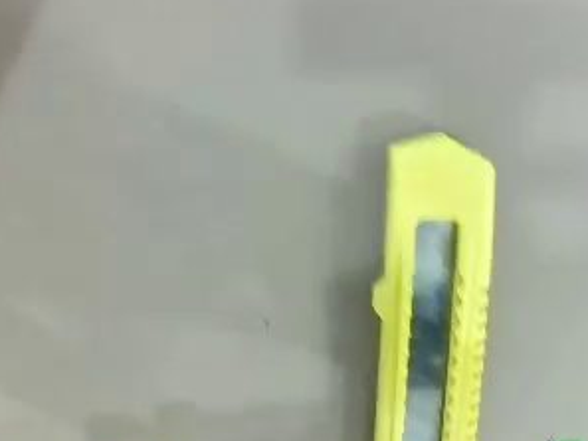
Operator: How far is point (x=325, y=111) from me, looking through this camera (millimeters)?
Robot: 151
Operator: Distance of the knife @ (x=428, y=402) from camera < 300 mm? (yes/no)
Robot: yes
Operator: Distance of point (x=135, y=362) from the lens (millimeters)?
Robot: 164
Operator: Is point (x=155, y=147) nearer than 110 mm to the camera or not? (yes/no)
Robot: no
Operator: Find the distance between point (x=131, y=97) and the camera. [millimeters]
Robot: 151
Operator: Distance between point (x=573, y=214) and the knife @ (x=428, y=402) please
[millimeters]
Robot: 54
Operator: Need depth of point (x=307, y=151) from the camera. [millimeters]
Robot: 153
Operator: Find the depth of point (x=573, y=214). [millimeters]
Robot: 154
